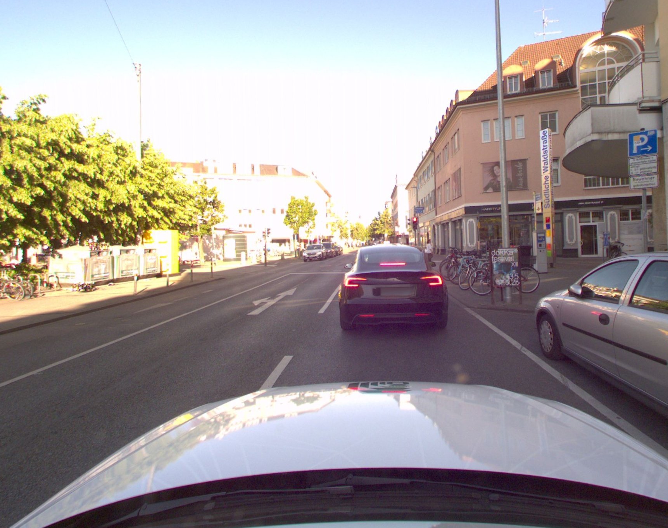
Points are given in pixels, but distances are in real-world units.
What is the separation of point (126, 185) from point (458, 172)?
21.5m

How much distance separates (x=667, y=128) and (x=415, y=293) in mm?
7279

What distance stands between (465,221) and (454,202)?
13.5 ft

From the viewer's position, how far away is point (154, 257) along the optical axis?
19.4 meters

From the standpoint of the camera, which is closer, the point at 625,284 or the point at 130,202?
the point at 625,284

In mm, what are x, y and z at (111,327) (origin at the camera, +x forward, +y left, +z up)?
(8365, 4490, -1246)

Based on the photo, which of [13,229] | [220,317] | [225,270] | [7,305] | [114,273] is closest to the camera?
[220,317]

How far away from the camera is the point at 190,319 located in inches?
337

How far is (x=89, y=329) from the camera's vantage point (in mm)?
8319

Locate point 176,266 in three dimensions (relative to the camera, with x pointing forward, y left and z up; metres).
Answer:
(21.33, 8.27, -0.08)

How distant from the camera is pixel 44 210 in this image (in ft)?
49.0

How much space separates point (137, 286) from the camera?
53.7 feet

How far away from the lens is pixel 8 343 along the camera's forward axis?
7503 millimetres

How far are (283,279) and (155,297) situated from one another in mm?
5152

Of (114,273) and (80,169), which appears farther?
(114,273)

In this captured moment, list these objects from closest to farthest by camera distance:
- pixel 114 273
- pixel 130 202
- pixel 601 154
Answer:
pixel 601 154 → pixel 114 273 → pixel 130 202

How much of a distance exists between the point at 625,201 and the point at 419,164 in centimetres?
2666

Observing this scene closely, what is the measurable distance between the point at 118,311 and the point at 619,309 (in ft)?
37.1

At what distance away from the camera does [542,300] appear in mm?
4755

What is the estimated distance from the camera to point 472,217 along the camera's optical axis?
2598 centimetres

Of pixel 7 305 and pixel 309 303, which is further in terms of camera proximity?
pixel 7 305

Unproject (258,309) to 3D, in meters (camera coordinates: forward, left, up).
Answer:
(9.08, 1.70, -1.02)

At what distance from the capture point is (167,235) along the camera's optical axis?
20.6 m
